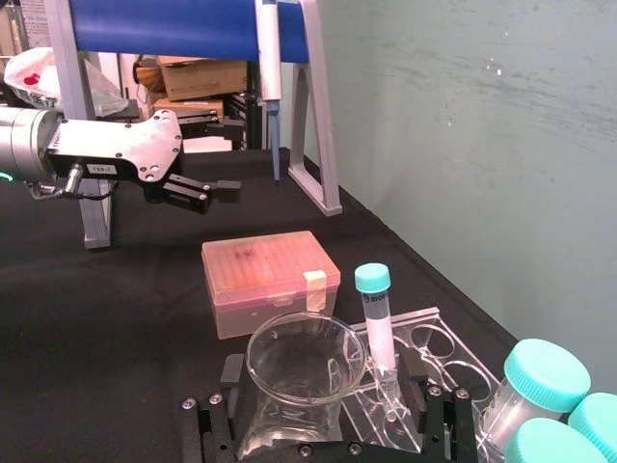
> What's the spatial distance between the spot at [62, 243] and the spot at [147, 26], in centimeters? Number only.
26.7
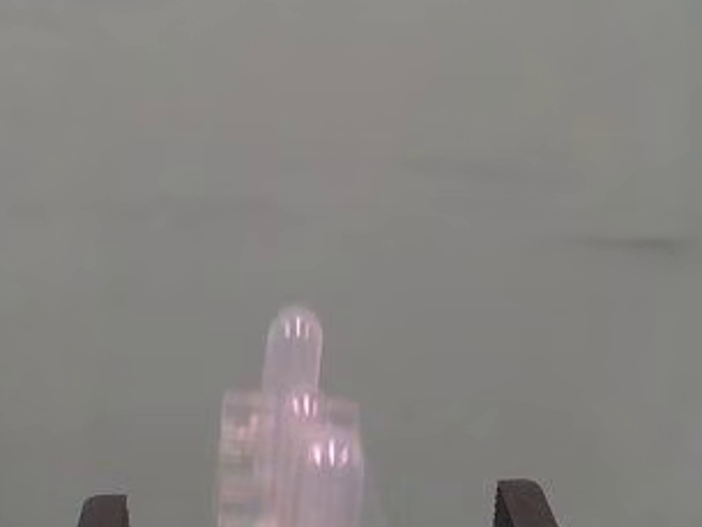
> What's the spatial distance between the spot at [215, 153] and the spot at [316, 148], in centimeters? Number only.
6.8
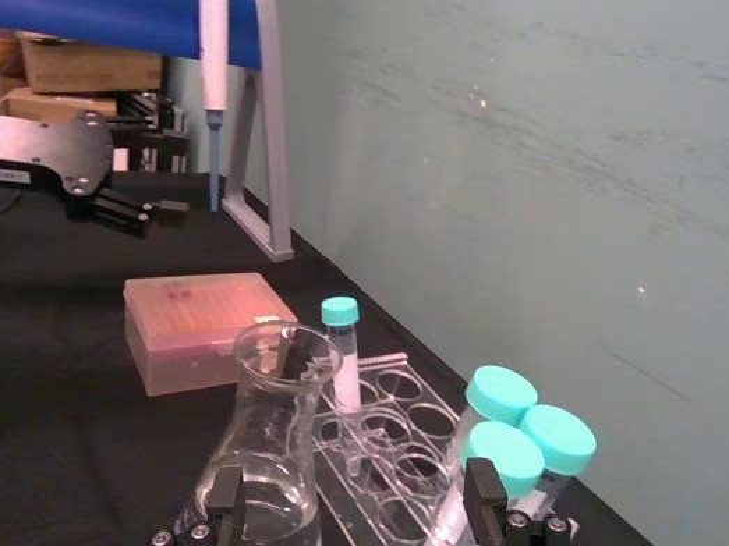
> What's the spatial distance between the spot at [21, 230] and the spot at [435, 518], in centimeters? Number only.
51.6
